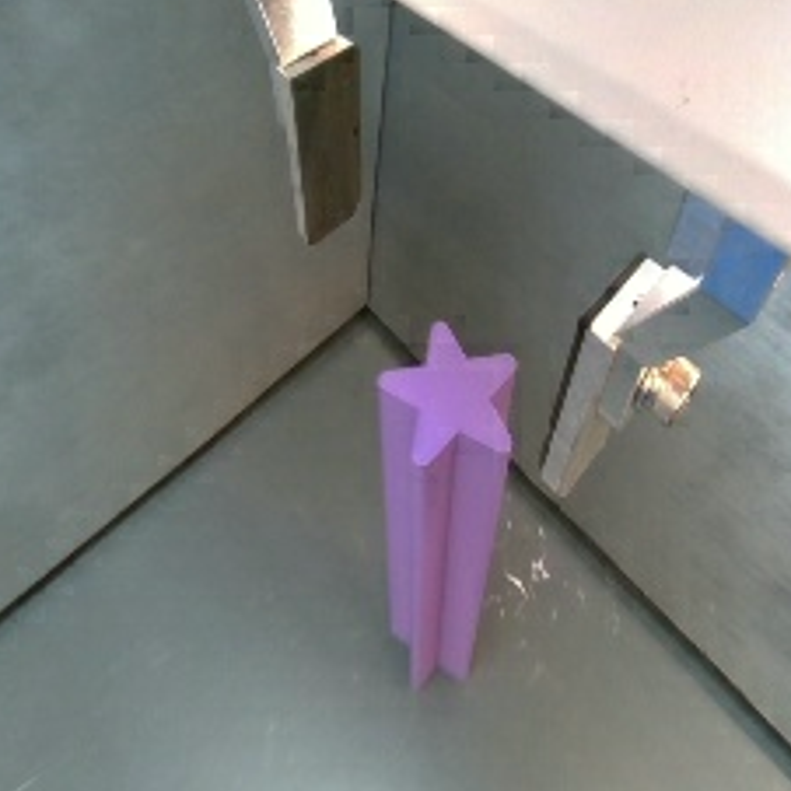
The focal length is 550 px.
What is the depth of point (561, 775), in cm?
25.5
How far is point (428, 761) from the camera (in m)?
0.26
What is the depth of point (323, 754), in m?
0.26
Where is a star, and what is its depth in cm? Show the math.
Location: (453, 393)
Edges: (395, 398), (513, 382)
Apparent size = sqrt((513 - 395)^2 + (398 - 382)^2) = 119 px
Real size ≈ 3.7 cm
Depth = focal length * real size / apparent size = 550 * 3.7 / 119 = 17.1 cm
